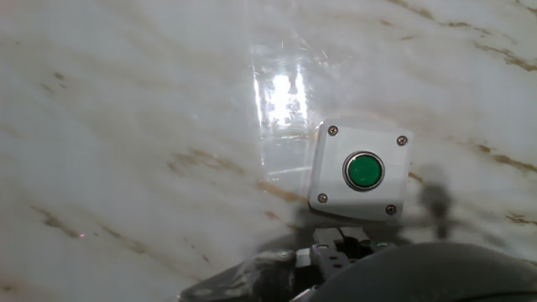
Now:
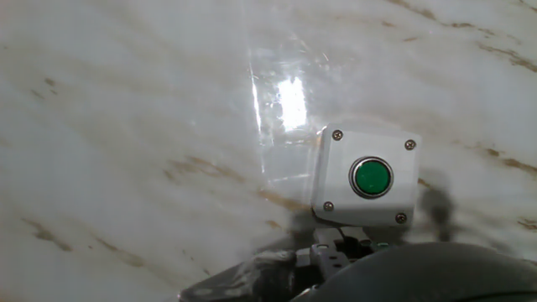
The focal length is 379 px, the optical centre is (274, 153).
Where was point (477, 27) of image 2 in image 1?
[472, 26]
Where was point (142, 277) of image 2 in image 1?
[145, 264]
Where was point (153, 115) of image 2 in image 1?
[158, 108]
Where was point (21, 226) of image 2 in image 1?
[30, 213]
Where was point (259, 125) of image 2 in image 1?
[260, 120]
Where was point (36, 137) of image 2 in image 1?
[45, 128]
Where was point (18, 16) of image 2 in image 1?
[27, 11]
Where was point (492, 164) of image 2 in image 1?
[485, 159]
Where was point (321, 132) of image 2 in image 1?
[319, 127]
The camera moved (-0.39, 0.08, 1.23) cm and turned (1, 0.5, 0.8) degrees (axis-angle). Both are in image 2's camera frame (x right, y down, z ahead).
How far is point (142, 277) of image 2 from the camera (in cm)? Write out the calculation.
In image 1: (145, 264)
Lens distortion: small
Corrected for the turn = (145, 264) rotated by (-1, -0.5, -0.8) degrees = (142, 273)
Parallax in y = 273 - 277 = -4 px, too small to triangulate
Estimated depth: about 35.2 cm
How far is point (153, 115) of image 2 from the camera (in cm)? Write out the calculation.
In image 1: (158, 108)
Lens distortion: small
Corrected for the turn = (158, 108) rotated by (-1, -0.5, -0.8) degrees = (154, 116)
Parallax in x = 154 - 153 = 1 px, too small to triangulate
Estimated depth: about 35.7 cm
